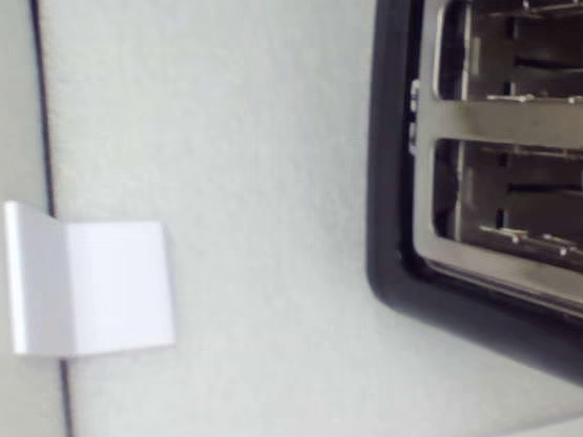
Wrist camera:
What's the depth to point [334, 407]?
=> About 18.3 inches.
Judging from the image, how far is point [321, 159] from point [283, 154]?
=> 1.0 inches
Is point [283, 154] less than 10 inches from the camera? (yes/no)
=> No
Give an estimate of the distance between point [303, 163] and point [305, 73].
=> 2.3 inches
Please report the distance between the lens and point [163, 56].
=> Point [163, 56] sits about 17.9 inches away.
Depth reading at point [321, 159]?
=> Close to 19.1 inches.
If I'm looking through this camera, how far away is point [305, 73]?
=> Close to 19.2 inches.
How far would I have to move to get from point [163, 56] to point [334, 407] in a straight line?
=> I get 9.0 inches.
